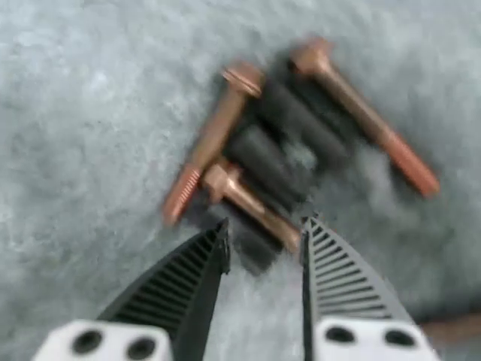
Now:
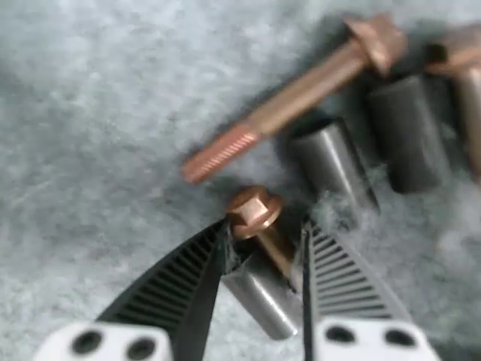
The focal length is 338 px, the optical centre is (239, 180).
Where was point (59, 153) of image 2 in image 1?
[81, 231]
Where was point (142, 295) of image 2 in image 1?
on the gripper
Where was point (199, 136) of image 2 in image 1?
[166, 185]
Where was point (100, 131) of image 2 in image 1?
[102, 205]
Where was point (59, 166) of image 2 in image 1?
[83, 240]
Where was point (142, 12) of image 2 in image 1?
[104, 118]
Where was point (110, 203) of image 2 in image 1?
[124, 257]
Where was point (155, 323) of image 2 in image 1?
on the gripper
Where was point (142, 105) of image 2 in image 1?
[122, 177]
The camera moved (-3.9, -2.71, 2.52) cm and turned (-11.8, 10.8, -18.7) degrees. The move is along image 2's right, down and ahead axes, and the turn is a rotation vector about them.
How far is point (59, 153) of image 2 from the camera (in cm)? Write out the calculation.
Same point in image 1: (81, 231)
Lens distortion: small
Without the rotation = (81, 231) rotated by (11.8, -10.8, 18.7) degrees = (-3, 93)
Parallax in x = -3 − 59 = -62 px
Pixels from centre = -3 − 239 = -242 px
Depth = (focal length × move right − pixels from centre × move ahead) / parallax = (338 × (-3.9) − (-242) × 2.52) / (-62) = (-1318.2 − (-609.84)) / (-62) = -708.36 / (-62) = 11.4 cm
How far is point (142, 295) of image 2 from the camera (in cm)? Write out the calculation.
Same point in image 1: it moves with the camera, so can't triangulate
Depth ≈ 9.2 cm
